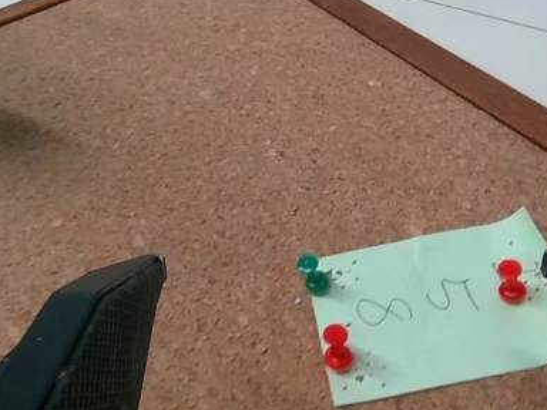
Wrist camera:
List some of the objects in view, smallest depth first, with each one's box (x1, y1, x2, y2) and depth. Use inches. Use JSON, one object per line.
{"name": "red push pin", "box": [323, 325, 355, 373], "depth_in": 6.0}
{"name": "red push pin", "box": [497, 259, 527, 305], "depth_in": 6.4}
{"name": "green push pin", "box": [296, 253, 319, 275], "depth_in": 6.4}
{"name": "green push pin", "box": [306, 270, 330, 296], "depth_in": 6.7}

